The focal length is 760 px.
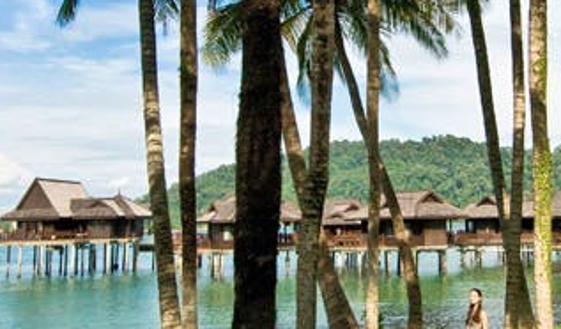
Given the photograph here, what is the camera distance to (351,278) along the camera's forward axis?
55.6m

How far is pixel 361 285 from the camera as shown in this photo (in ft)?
151

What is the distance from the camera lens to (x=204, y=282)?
55.3 metres

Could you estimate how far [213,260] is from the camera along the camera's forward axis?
183 ft

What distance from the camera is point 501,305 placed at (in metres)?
32.8

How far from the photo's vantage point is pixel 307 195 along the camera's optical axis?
243 inches

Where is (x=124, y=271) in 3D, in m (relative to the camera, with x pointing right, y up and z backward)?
(-12.43, -8.65, -64.96)

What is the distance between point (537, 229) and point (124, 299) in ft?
122

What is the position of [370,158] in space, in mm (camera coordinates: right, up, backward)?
(1443, 99, -11966)

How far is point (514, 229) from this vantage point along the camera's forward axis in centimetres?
1283

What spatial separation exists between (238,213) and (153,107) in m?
6.69

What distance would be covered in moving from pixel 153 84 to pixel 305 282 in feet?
19.4

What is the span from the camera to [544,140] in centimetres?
833

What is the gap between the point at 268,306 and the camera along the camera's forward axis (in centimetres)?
483

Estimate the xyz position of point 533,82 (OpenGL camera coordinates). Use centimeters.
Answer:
(295, 95, -855)

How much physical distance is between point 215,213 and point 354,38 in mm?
37494
